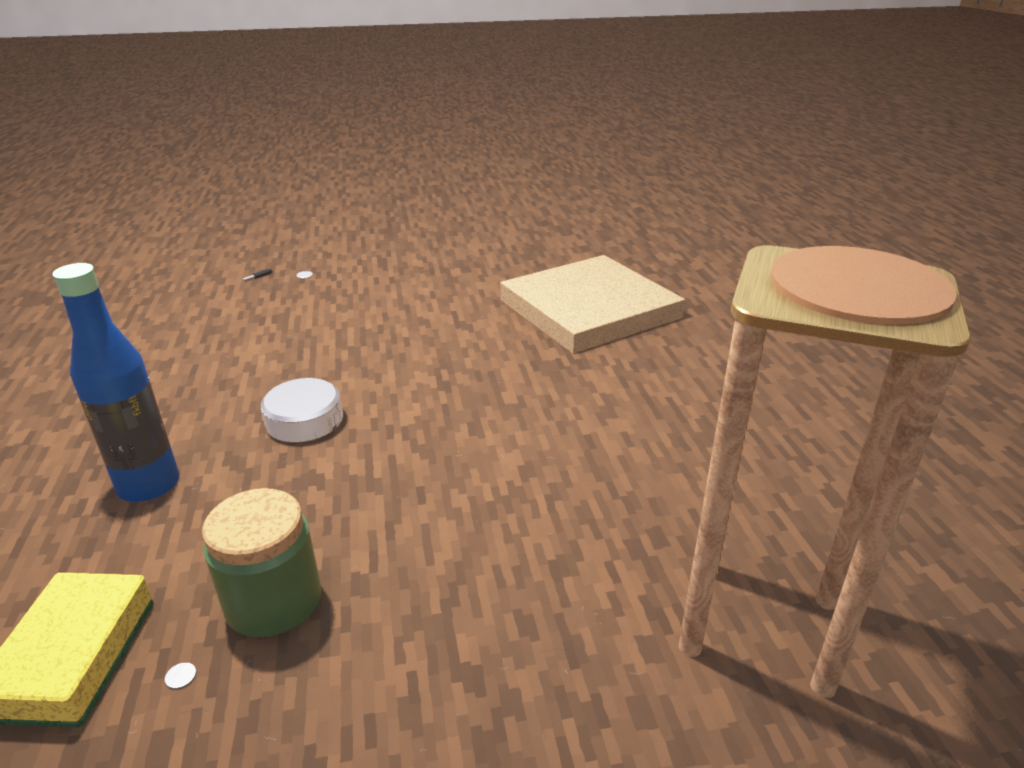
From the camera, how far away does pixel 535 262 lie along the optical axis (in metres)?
1.205

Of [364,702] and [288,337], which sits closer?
[364,702]

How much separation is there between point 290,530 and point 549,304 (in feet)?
1.806

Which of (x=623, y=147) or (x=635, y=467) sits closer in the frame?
(x=635, y=467)

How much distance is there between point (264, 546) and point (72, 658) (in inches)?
6.16

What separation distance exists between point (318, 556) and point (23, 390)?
50.1 cm

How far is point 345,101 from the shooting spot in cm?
225.3

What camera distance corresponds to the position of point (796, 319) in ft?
1.314

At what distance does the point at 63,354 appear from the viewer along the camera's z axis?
96.5 centimetres

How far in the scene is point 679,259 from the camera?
1211 mm

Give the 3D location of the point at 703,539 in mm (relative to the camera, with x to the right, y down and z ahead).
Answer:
(131, 106, 504)

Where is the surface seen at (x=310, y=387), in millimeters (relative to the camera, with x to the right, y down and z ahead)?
(-226, 4, 828)

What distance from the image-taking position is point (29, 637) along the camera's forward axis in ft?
1.790

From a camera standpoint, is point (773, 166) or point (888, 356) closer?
point (888, 356)

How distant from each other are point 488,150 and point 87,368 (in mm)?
1296

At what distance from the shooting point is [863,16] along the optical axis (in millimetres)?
3923

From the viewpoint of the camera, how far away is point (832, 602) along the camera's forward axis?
23.55 inches
